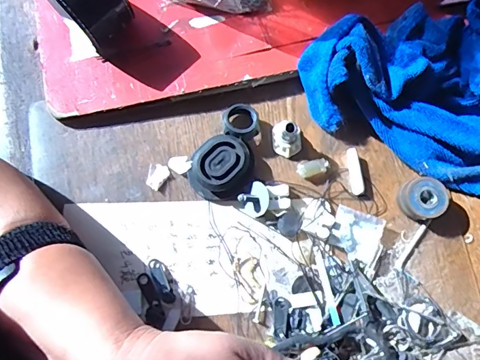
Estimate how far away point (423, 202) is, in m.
0.295
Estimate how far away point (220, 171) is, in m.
0.301
